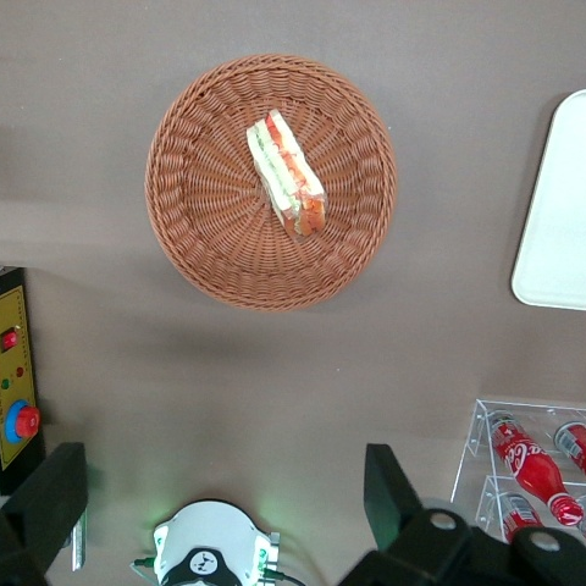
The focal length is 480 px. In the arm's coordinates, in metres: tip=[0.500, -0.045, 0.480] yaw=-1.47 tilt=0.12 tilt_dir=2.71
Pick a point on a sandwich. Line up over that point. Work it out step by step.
Sandwich: pixel (286, 177)
Where the gripper would land: (274, 245)
Error right in the picture ≈ 0.017 m
Error up in the picture ≈ 0.086 m
Picture right, in the arm's axes = (cos(yaw), sin(yaw)) = (cos(-1.47), sin(-1.47)) = (0.101, -0.995)
Picture up, in the arm's axes = (-sin(yaw), cos(yaw)) = (0.995, 0.101)
Move = error right × picture right + error up × picture up = 0.017 × (0.101, -0.995) + 0.086 × (0.995, 0.101) = (0.087, -0.008) m
Target = tip + move = (0.500, -0.045) + (0.087, -0.008) = (0.587, -0.053) m
Distance to move = √(0.087² + (-0.008)²) = 0.087 m
Lined up before the move (within 0.02 m)? 0.087 ≥ 0.02, so no
